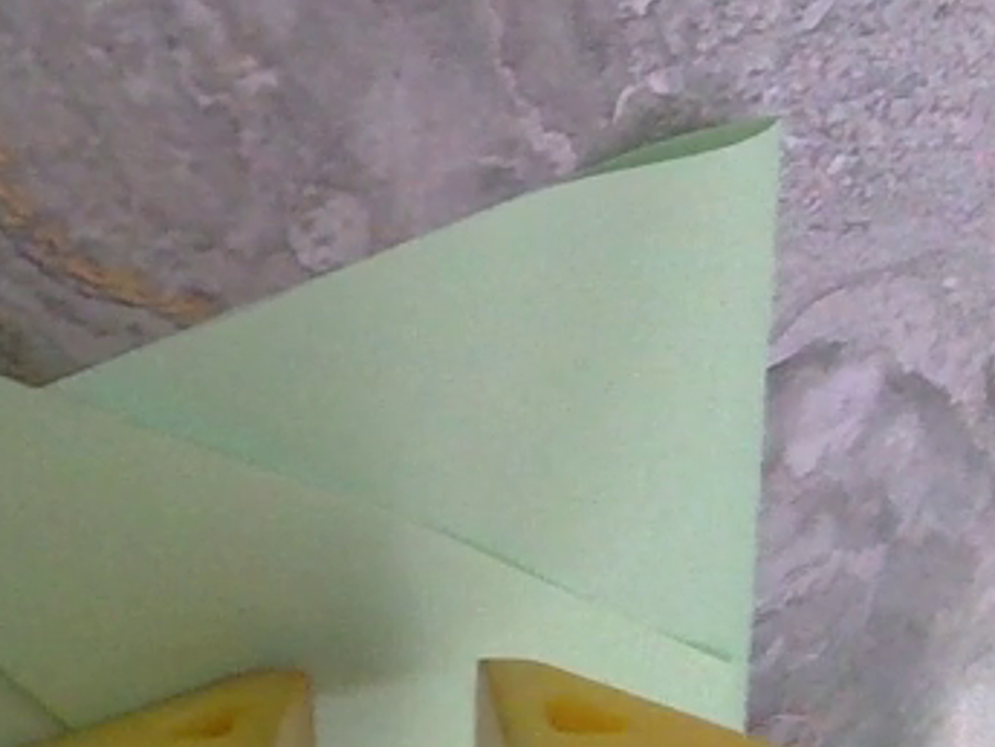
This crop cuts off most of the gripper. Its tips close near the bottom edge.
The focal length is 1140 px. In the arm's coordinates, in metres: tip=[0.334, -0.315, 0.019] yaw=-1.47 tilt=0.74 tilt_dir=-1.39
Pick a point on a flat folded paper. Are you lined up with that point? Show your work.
Flat folded paper: pixel (438, 412)
Where the gripper would land, going straight down: (351, 701)
Offset right in the picture ≈ 0.009 m
Offset up in the picture ≈ 0.024 m
Picture right, in the arm's axes = (cos(yaw), sin(yaw)) = (cos(-1.47), sin(-1.47)) = (0.101, -0.995)
Picture up, in the arm's axes = (-sin(yaw), cos(yaw)) = (0.995, 0.101)
Move = offset right × picture right + offset up × picture up = 0.009 × (0.101, -0.995) + 0.024 × (0.995, 0.101) = (0.025, -0.007) m
Target = tip + move = (0.334, -0.315) + (0.025, -0.007) = (0.359, -0.322) m
Length of the move = √(0.025² + (-0.007)²) = 0.026 m
Lined up (within 0.02 m)? 0.026 ≥ 0.02, so no
